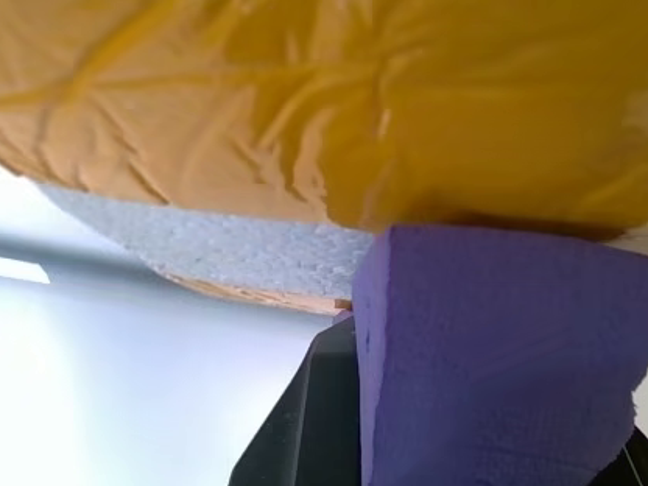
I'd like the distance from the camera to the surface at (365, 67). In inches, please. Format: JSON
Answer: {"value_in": 2}
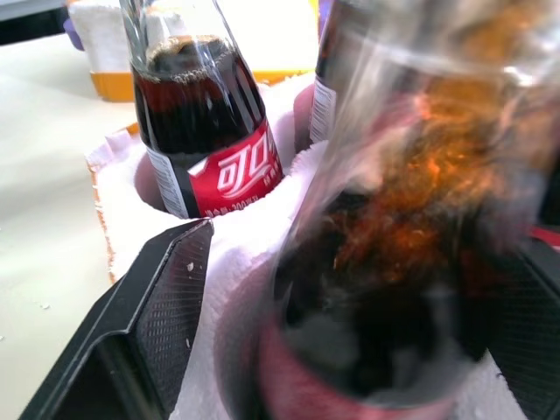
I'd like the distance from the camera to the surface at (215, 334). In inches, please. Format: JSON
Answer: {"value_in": 3}
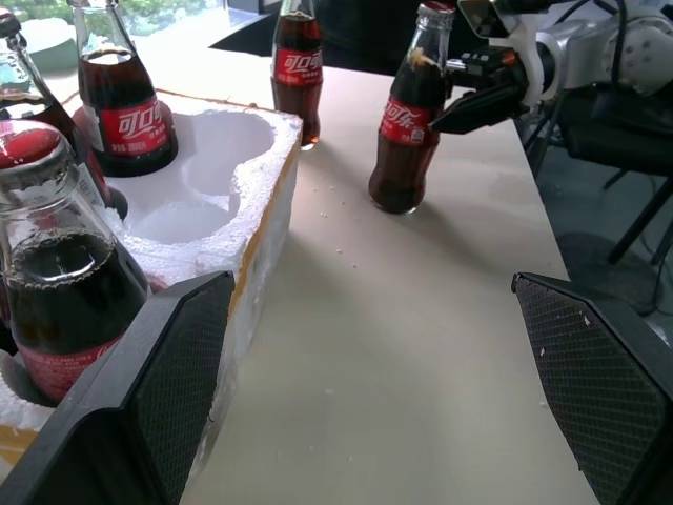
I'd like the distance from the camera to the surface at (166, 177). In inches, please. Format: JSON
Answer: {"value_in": 11}
